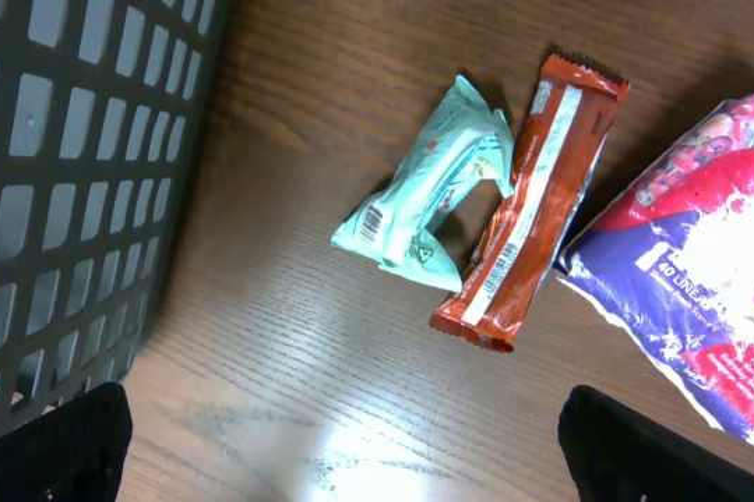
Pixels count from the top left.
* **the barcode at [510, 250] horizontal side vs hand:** right
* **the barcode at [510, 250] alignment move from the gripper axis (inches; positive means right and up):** (3.8, -1.6)
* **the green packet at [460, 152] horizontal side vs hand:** right
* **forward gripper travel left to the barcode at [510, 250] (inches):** 6.4
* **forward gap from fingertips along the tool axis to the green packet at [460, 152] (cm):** 16.7
